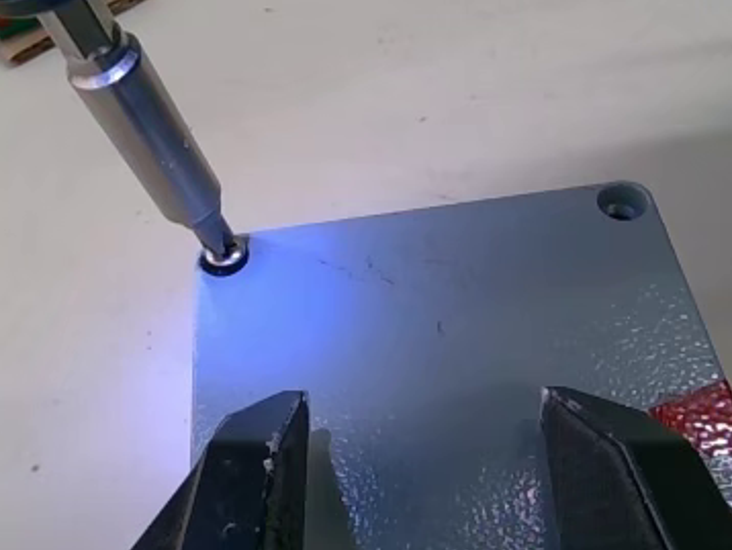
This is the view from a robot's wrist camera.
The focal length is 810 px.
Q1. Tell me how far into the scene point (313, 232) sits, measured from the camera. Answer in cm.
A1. 12

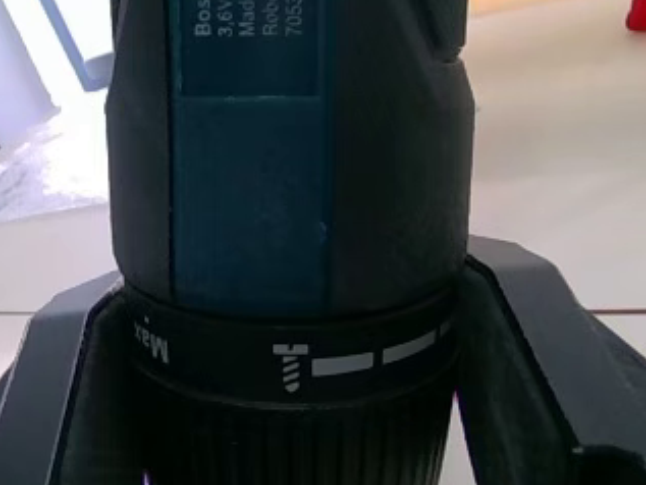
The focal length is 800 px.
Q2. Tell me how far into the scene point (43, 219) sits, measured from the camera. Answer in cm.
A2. 53

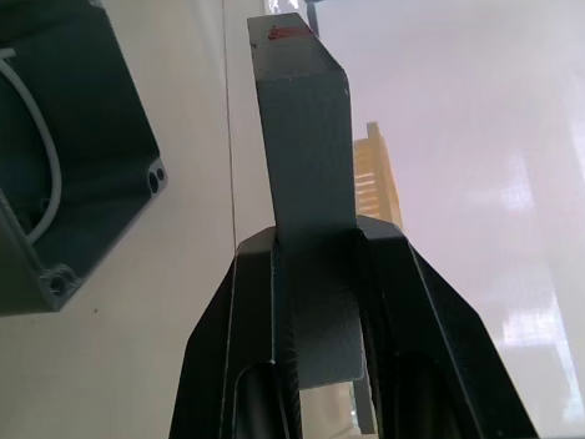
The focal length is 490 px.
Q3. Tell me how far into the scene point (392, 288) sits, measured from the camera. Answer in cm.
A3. 7

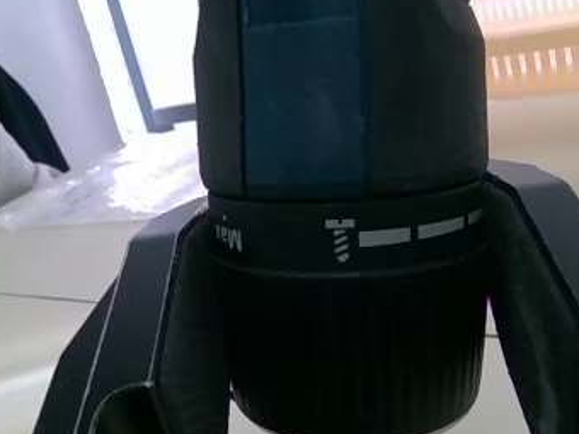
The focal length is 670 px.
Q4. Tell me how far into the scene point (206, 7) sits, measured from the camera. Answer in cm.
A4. 8

